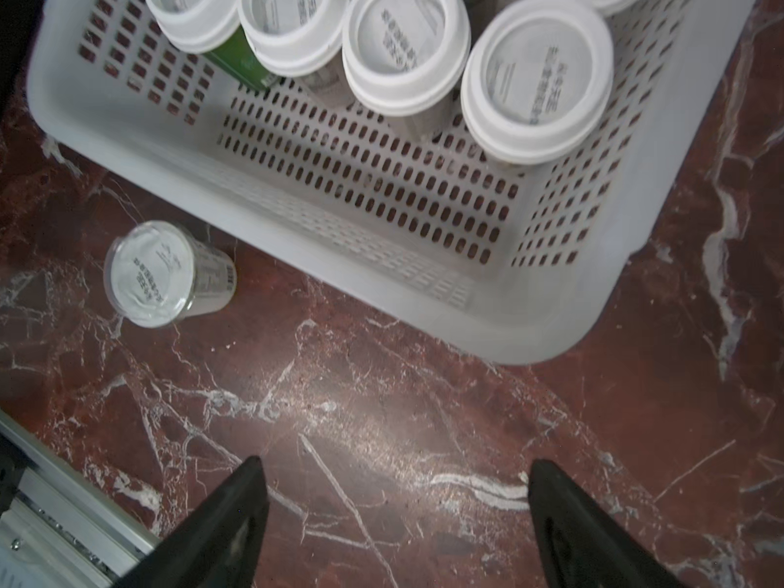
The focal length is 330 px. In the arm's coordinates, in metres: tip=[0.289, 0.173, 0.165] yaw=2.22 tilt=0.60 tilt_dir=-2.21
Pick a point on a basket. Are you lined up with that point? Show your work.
Basket: pixel (489, 256)
Going straight down, the gripper lands at: (434, 386)
Gap right in the picture ~ 0.040 m
Gap up in the picture ~ 0.089 m
Picture right, in the arm's axes = (cos(yaw), sin(yaw)) = (cos(2.22), sin(2.22)) = (-0.605, 0.797)
Picture up, in the arm's axes = (-sin(yaw), cos(yaw)) = (-0.797, -0.605)
Move = gap right * picture right + gap up * picture up = 0.040 * (-0.605, 0.797) + 0.089 * (-0.797, -0.605) = (-0.095, -0.022) m
Goal = tip + move = (0.289, 0.173) + (-0.095, -0.022) = (0.194, 0.151) m
Distance to move = sqrt((-0.095)**2 + (-0.022)**2) = 0.098 m
Lined up (within 0.02 m)? 0.098 >= 0.02, so no
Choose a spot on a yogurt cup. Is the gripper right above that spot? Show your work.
Yogurt cup: pixel (169, 276)
Going straight down, the gripper lands at: (434, 386)
Gap right in the picture ~ -0.185 m
Gap up in the picture ~ 0.072 m
Picture right, in the arm's axes = (cos(yaw), sin(yaw)) = (cos(2.22), sin(2.22)) = (-0.605, 0.797)
Picture up, in the arm's axes = (-sin(yaw), cos(yaw)) = (-0.797, -0.605)
Move = gap right * picture right + gap up * picture up = -0.185 * (-0.605, 0.797) + 0.072 * (-0.797, -0.605) = (0.055, -0.191) m
Goal = tip + move = (0.289, 0.173) + (0.055, -0.191) = (0.344, -0.018) m
Distance to move = sqrt(0.055**2 + (-0.191)**2) = 0.199 m
Lined up (within 0.02 m)? 0.199 >= 0.02, so no
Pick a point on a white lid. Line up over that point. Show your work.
White lid: pixel (407, 41)
Going straight down, the gripper lands at: (434, 386)
Gap right in the picture ~ -0.008 m
Gap up in the picture ~ 0.188 m
Picture right, in the arm's axes = (cos(yaw), sin(yaw)) = (cos(2.22), sin(2.22)) = (-0.605, 0.797)
Picture up, in the arm's axes = (-sin(yaw), cos(yaw)) = (-0.797, -0.605)
Move = gap right * picture right + gap up * picture up = -0.008 * (-0.605, 0.797) + 0.188 * (-0.797, -0.605) = (-0.145, -0.120) m
Goal = tip + move = (0.289, 0.173) + (-0.145, -0.120) = (0.144, 0.053) m
Distance to move = sqrt((-0.145)**2 + (-0.120)**2) = 0.188 m
Lined up before the move (within 0.02 m)? 0.188 >= 0.02, so no
